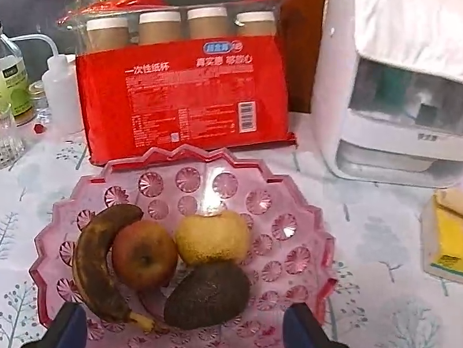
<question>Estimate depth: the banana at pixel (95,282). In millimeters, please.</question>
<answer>302 millimeters.</answer>
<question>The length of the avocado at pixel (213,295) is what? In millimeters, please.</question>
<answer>77 millimeters.</answer>
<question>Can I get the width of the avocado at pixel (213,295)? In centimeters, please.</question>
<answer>5.5 centimeters.</answer>
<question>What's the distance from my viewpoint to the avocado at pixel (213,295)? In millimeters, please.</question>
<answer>294 millimeters.</answer>
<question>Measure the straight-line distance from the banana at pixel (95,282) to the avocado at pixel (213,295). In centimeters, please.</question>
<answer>10.4 centimeters.</answer>
